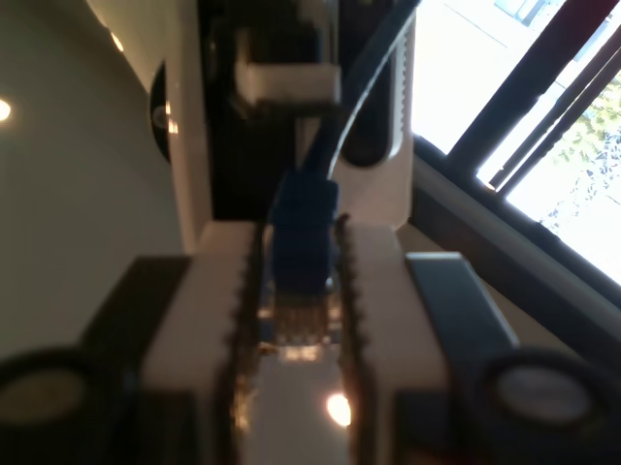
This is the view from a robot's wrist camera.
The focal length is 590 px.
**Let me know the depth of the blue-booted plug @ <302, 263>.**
about 11 centimetres

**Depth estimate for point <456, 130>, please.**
about 234 centimetres

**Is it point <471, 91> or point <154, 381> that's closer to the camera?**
point <154, 381>

